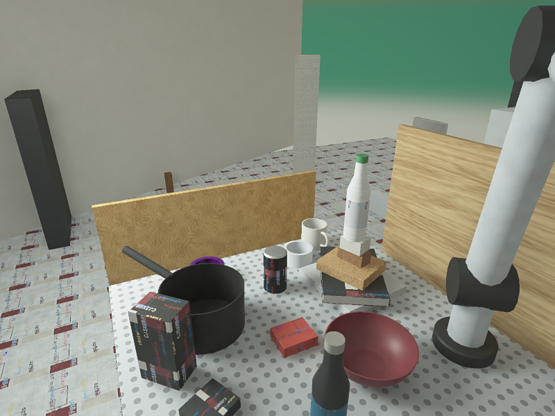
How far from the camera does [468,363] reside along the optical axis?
76.6cm

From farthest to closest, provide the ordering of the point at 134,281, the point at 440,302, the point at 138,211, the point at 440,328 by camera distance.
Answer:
the point at 138,211 > the point at 134,281 > the point at 440,302 > the point at 440,328

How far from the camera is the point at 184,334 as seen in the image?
70.7cm

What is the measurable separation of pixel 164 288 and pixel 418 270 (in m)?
0.94

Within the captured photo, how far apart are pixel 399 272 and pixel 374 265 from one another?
0.510 ft

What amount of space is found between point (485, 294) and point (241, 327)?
0.53m

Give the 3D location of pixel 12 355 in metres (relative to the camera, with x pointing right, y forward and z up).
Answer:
(-1.477, 2.003, -0.820)

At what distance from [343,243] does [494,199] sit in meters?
0.43

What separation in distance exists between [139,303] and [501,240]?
689 millimetres

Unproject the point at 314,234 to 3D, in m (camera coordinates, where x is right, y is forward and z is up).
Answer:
(0.123, 1.192, -0.086)

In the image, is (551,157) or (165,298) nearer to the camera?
(551,157)

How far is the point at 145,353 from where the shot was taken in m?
0.71

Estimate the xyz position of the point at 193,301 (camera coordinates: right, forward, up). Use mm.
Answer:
(-224, 965, -250)

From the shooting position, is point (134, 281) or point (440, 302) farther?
point (134, 281)

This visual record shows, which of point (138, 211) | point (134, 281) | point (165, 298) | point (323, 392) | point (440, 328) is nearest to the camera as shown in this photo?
point (323, 392)

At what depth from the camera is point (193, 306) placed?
0.95 meters

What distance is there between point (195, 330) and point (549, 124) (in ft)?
2.42

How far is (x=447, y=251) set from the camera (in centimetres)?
122.1

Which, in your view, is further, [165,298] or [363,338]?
[363,338]

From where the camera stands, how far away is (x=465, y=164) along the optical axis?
1104 millimetres

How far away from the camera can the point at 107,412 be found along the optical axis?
1690 millimetres

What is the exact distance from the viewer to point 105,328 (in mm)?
2198

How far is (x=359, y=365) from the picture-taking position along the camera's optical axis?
77.3 cm
